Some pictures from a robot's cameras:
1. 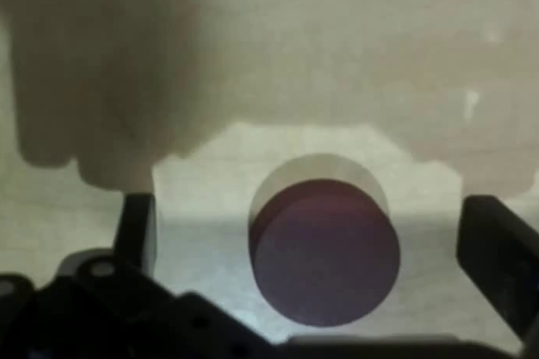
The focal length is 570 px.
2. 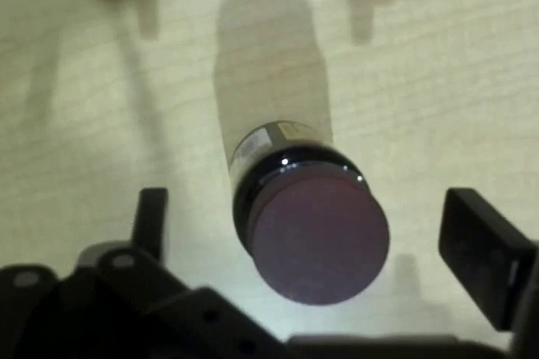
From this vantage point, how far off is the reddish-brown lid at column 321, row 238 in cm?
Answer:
approximately 16.1 cm
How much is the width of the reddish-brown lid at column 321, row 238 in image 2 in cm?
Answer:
approximately 3.8 cm
